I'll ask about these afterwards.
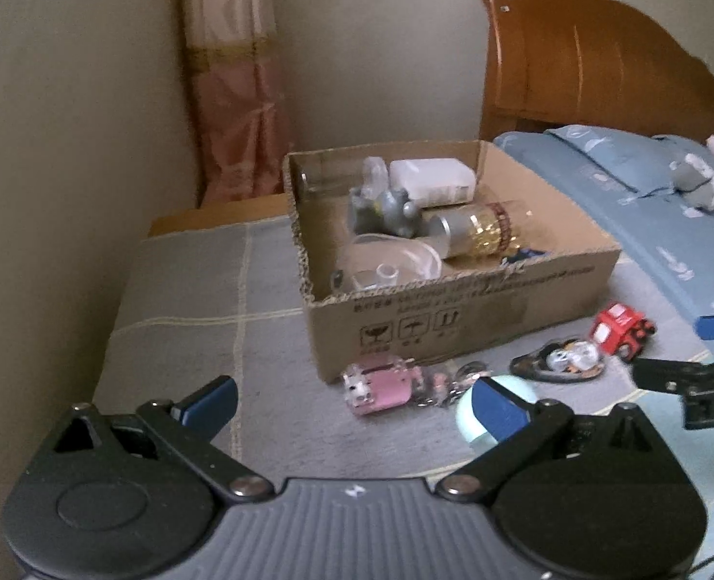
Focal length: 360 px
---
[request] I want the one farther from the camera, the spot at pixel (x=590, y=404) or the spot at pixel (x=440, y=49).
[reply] the spot at pixel (x=440, y=49)
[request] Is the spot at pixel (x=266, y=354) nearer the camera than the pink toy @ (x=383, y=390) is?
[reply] no
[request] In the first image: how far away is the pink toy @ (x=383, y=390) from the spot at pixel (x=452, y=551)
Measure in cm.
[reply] 17.6 cm
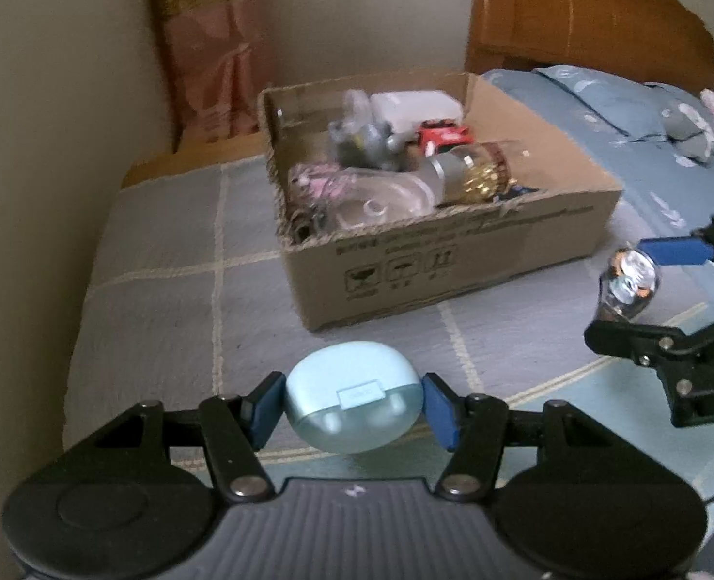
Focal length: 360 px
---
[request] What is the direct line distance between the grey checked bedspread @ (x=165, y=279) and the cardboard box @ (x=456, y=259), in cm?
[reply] 21.3 cm
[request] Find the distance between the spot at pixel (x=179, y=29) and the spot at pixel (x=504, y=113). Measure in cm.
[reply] 71.4 cm
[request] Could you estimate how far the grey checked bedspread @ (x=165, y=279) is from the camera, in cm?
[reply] 25.4 cm
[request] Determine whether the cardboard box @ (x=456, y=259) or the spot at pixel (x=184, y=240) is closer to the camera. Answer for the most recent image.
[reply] the cardboard box @ (x=456, y=259)
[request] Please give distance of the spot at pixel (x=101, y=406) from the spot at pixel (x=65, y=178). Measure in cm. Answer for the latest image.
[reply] 27.9 cm
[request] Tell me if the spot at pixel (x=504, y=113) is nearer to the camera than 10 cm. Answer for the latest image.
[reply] no
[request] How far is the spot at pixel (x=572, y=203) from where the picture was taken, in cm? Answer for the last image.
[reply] 20.4 cm
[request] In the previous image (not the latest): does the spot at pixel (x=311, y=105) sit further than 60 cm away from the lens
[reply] yes
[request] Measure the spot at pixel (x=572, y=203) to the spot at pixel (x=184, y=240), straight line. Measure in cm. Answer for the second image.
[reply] 29.9 cm
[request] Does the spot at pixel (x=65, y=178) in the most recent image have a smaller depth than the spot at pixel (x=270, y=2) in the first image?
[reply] yes
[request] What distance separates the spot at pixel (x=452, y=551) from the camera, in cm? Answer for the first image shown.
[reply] 4.2 cm
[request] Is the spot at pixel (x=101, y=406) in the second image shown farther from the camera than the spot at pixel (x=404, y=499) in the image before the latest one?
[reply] yes
